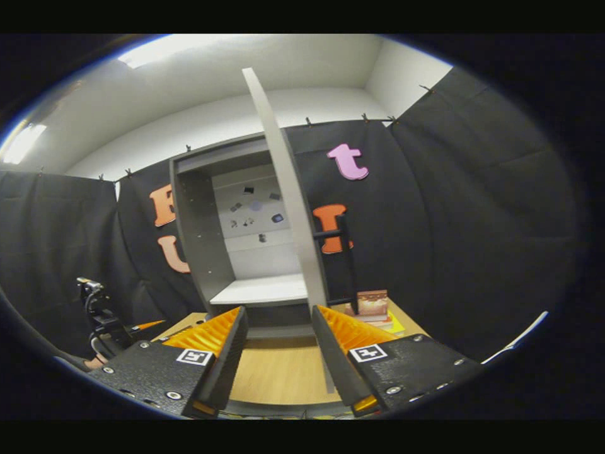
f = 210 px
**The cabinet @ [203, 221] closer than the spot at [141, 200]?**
Yes.

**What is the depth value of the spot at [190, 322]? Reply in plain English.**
The depth of the spot at [190, 322] is 94.2 centimetres.

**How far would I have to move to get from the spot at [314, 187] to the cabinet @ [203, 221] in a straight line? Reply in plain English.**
Measured point to point, the spot at [314, 187] and the cabinet @ [203, 221] are 60.0 centimetres apart.

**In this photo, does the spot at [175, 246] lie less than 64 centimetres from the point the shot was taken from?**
No.

